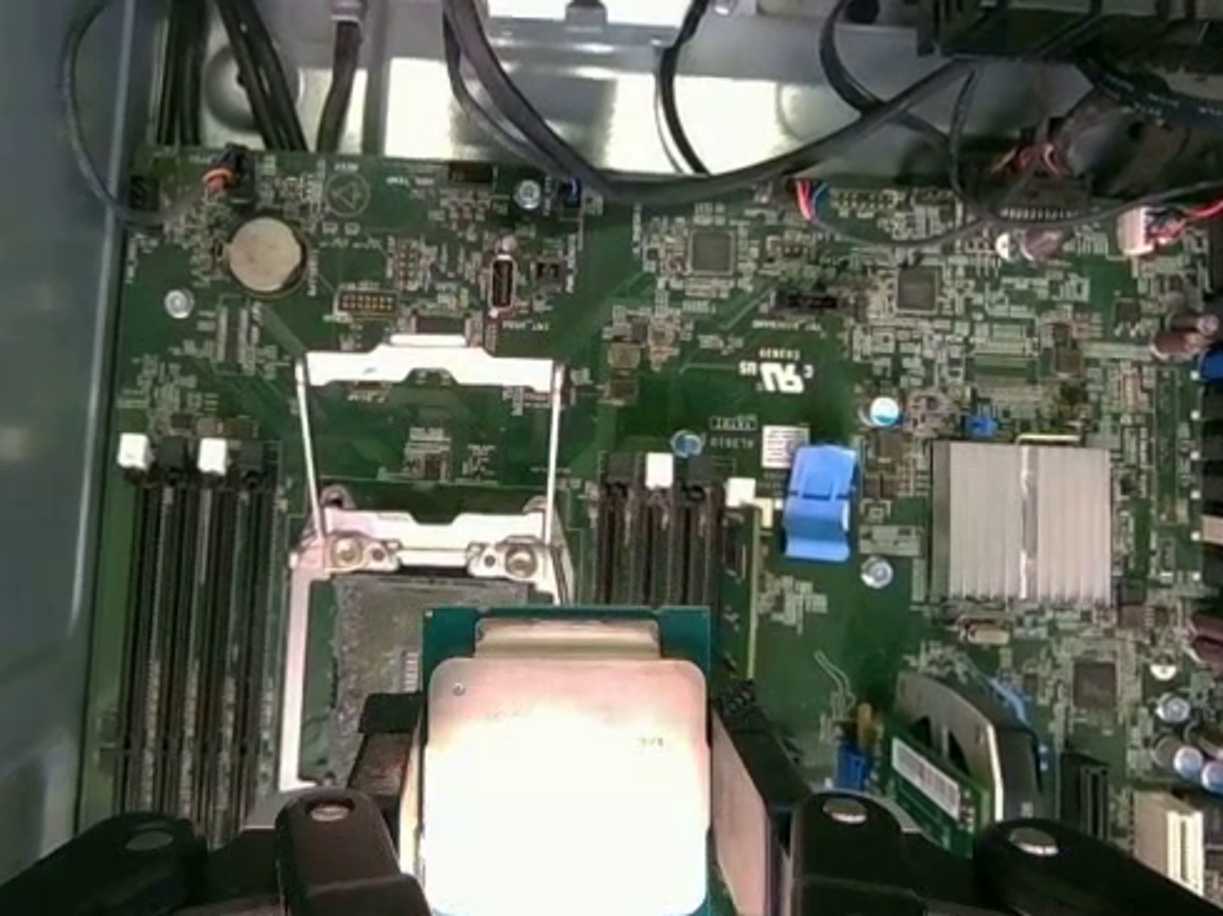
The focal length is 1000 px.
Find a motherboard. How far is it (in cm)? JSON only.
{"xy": [421, 386], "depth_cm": 27.2}
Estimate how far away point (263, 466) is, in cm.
25.9
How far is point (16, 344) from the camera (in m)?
0.220
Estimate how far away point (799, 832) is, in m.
0.104
